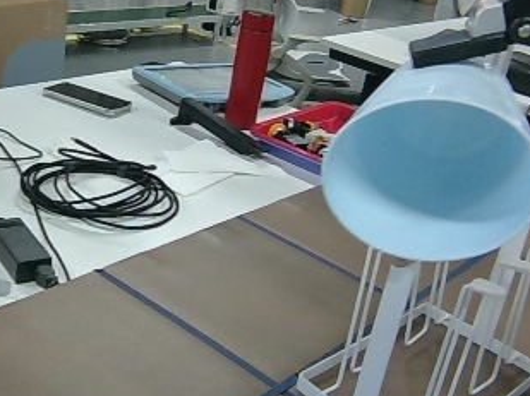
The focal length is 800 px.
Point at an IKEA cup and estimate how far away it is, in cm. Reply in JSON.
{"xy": [433, 174], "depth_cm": 38.7}
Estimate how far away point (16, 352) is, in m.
0.689
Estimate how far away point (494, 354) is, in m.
0.797
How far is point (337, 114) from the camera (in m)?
1.590
